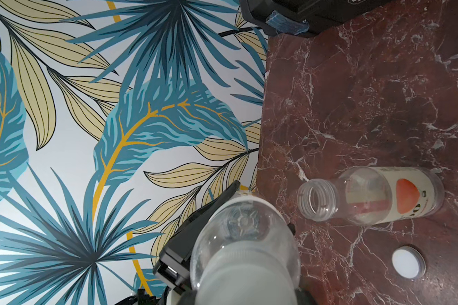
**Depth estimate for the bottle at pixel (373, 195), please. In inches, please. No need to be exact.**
Approximately 10 in.

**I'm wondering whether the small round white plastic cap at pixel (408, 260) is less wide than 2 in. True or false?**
True.

